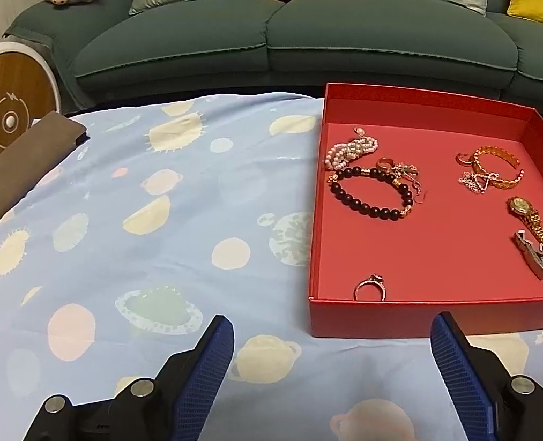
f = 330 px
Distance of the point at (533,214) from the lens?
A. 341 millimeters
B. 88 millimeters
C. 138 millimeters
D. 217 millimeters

D

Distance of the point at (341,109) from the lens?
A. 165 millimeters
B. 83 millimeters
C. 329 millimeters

C

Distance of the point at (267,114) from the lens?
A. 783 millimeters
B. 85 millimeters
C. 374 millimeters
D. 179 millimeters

C

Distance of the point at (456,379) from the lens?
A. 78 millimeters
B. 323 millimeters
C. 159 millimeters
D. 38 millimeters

A

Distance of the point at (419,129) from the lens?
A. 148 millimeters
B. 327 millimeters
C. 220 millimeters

B

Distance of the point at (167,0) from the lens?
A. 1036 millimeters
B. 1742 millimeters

A

